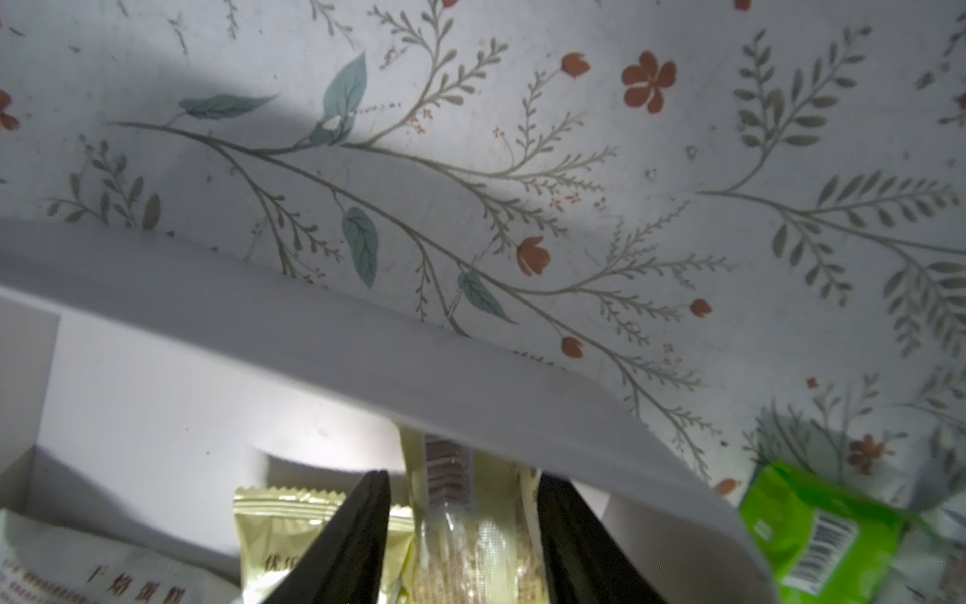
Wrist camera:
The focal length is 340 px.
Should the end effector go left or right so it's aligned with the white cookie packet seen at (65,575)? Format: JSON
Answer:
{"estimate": "left"}
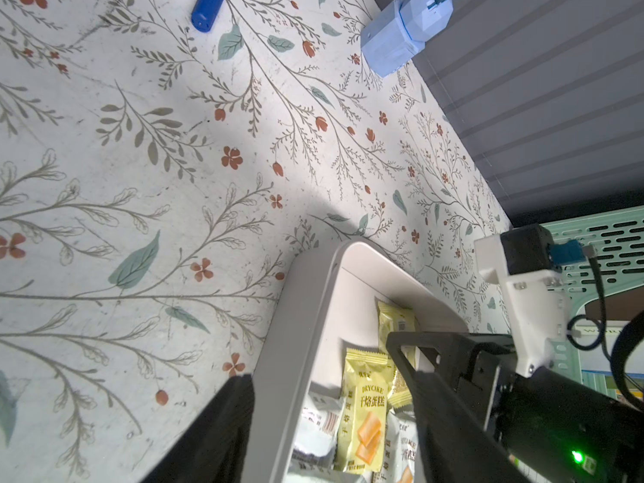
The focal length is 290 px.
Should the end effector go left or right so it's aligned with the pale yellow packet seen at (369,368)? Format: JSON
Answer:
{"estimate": "right"}
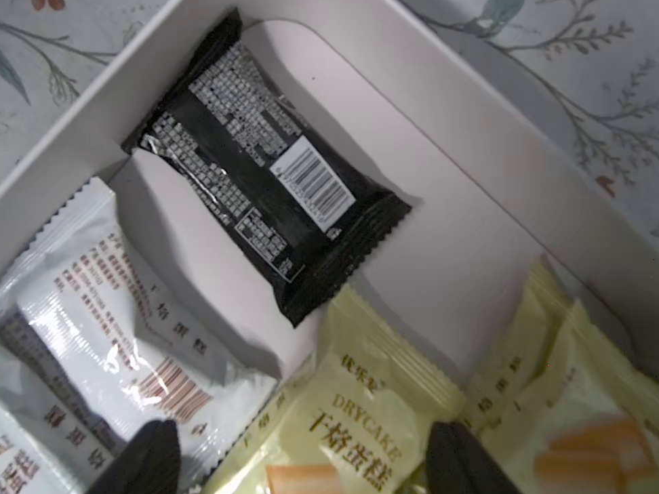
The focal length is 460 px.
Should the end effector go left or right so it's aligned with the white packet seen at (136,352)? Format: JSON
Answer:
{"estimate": "left"}
